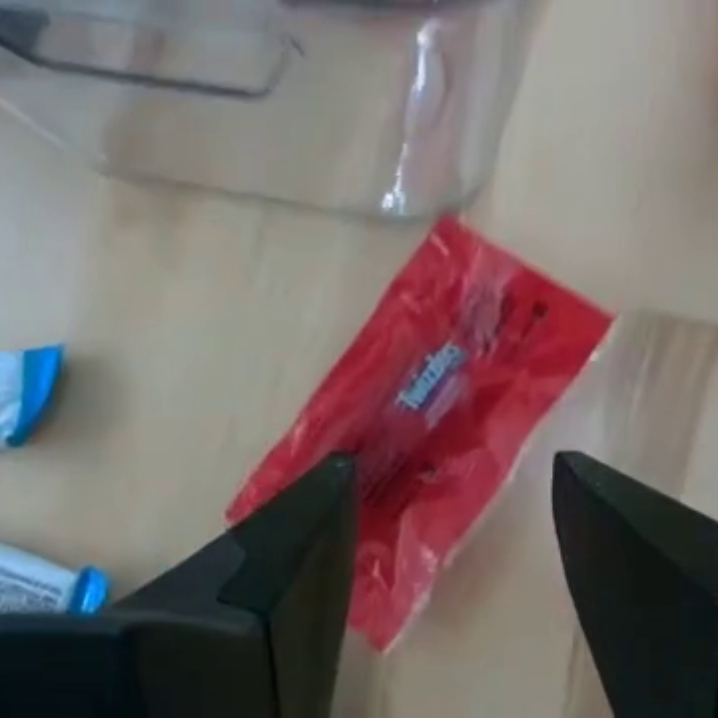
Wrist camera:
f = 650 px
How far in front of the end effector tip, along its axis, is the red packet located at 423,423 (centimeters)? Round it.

7 cm.

